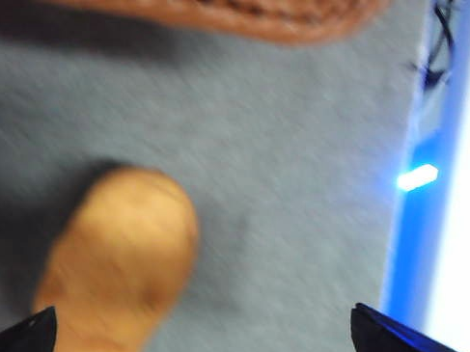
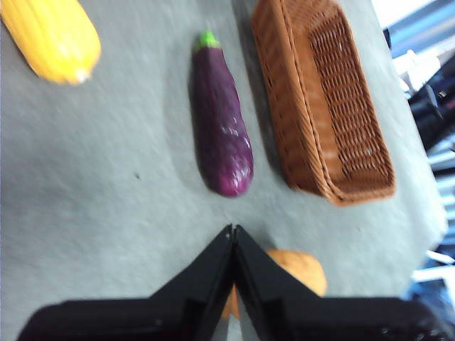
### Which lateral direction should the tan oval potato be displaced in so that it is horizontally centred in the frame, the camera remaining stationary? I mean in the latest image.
left

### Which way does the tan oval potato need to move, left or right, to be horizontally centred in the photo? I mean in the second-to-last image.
right

